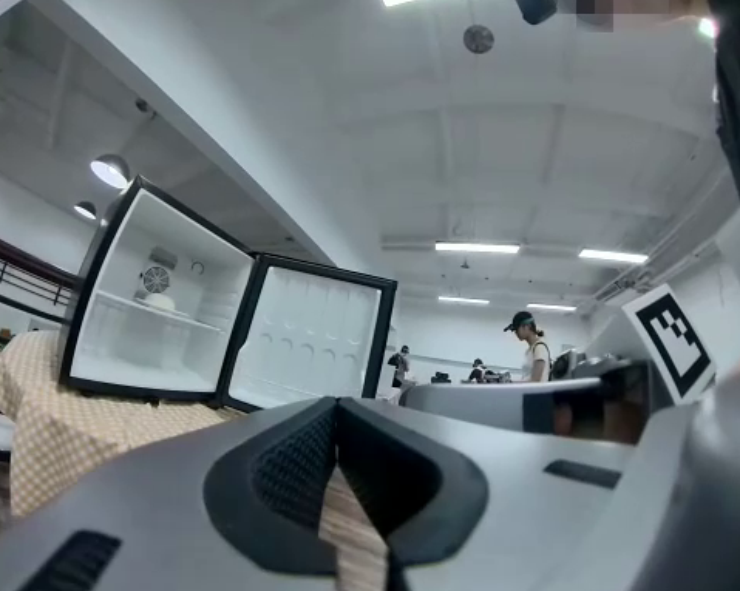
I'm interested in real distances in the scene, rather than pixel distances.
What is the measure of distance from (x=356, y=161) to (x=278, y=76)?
1338 mm

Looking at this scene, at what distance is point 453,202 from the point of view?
124.99 inches

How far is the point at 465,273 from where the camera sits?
485.3 cm

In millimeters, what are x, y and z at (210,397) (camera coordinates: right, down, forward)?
(-438, 298, 536)

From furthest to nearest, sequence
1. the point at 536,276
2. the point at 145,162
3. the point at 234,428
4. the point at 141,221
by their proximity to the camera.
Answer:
the point at 536,276
the point at 145,162
the point at 141,221
the point at 234,428

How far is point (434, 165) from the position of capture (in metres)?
2.619

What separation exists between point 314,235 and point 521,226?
315.4 cm

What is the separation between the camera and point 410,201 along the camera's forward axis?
128.10 inches

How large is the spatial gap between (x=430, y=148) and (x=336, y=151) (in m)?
1.085

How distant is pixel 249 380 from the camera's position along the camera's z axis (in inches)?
22.00

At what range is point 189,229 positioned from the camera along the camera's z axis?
1.571 ft

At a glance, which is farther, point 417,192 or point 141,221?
point 417,192

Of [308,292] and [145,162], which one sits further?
[145,162]

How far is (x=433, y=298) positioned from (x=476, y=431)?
5898 millimetres

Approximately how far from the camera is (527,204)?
9.625ft

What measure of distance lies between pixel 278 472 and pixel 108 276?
0.738 meters

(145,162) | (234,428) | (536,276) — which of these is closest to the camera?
(234,428)

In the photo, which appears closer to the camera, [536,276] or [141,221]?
[141,221]

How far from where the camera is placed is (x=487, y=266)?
441.8cm

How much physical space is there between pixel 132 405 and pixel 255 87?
2269 mm

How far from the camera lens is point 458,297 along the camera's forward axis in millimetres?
5466

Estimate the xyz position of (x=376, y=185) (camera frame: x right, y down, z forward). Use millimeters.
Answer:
(117, -1501, 3036)

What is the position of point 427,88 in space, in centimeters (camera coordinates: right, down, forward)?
(60.9, -189.3, 173.8)
